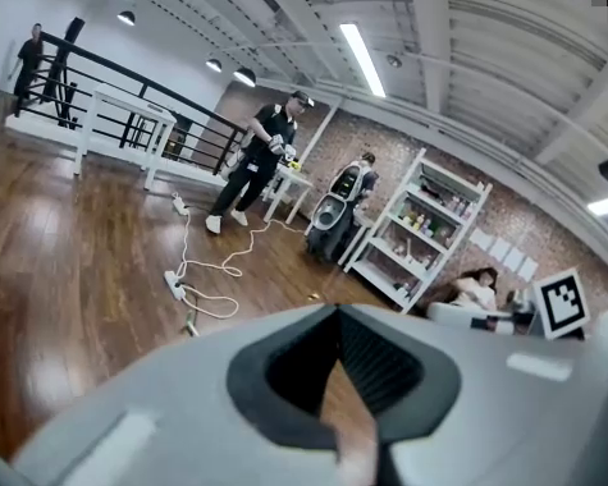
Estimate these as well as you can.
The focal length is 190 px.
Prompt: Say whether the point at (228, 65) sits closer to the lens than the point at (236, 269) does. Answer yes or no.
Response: No.

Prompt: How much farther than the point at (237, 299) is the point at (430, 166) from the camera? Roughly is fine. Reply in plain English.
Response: It's 0.6 m deeper.

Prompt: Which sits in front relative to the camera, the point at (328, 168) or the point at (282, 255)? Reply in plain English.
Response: That's the point at (282, 255).

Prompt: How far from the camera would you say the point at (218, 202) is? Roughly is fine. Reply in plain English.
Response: Depth: 1.8 m.

